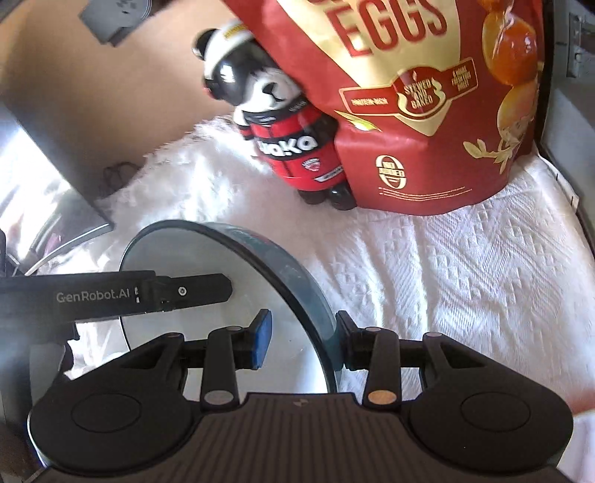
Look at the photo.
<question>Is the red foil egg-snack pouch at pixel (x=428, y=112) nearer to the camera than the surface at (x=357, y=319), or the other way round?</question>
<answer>the red foil egg-snack pouch at pixel (x=428, y=112)</answer>
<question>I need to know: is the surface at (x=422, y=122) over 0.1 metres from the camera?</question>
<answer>yes</answer>
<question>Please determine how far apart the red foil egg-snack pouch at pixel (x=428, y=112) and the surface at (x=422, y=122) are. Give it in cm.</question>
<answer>1.0 centimetres</answer>
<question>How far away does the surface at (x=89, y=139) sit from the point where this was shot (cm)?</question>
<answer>38.6 centimetres</answer>
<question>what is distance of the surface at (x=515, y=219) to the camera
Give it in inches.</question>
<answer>9.3 inches</answer>
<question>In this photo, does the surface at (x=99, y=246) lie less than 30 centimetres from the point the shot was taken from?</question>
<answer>no</answer>
